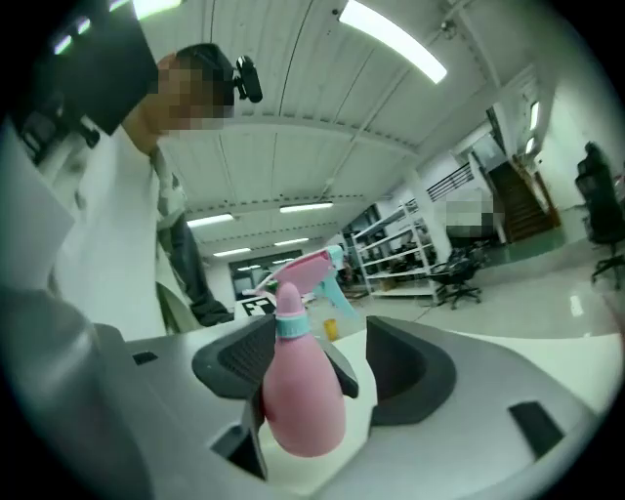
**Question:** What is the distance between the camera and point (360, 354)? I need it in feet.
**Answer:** Point (360, 354) sits about 1.5ft away.

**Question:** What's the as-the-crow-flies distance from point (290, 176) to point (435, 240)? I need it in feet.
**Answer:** About 9.6ft.

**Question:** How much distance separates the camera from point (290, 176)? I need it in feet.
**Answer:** Maybe 8.4ft.

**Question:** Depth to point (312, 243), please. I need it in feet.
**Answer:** The depth is 17.5ft.

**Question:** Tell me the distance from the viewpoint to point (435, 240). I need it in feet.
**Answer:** About 7.4ft from the camera.

